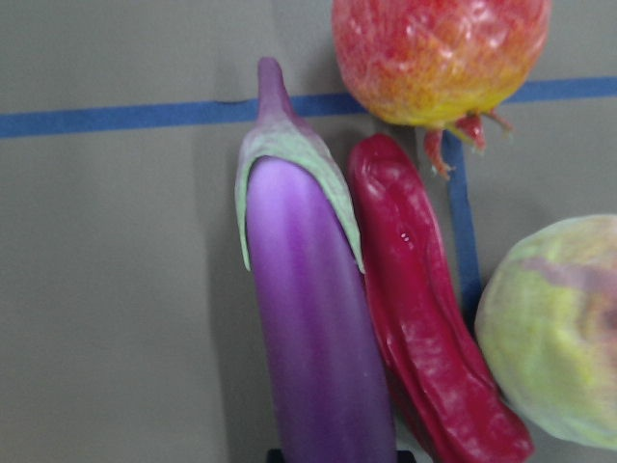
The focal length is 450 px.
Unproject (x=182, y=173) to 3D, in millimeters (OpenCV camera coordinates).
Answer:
(-53, -26, 190)

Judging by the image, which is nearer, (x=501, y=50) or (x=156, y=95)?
(x=501, y=50)

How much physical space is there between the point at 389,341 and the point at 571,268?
66mm

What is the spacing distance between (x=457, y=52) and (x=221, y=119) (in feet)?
0.33

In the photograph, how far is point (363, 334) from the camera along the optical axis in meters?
0.15

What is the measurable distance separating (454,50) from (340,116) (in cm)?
6.7

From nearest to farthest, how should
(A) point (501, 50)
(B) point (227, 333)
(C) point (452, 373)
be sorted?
(A) point (501, 50) < (C) point (452, 373) < (B) point (227, 333)

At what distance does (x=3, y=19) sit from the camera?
0.19m

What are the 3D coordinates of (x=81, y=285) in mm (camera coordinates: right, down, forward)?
(-92, 21, 181)

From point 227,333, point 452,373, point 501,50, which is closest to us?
point 501,50

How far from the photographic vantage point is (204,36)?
197mm

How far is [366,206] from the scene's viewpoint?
171 mm

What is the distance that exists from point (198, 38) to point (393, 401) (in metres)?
0.17

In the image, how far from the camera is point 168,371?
18.2 centimetres

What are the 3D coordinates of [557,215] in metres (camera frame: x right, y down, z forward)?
(0.115, -0.008, 0.207)

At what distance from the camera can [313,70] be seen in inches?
7.91

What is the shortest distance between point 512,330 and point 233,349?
0.352ft

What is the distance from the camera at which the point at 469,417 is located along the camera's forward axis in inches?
6.46

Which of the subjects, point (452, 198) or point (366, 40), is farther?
point (452, 198)

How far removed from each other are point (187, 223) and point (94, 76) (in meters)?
0.07

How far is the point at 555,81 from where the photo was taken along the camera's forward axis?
0.21 m

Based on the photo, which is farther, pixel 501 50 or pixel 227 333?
pixel 227 333

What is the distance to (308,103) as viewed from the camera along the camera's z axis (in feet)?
0.65
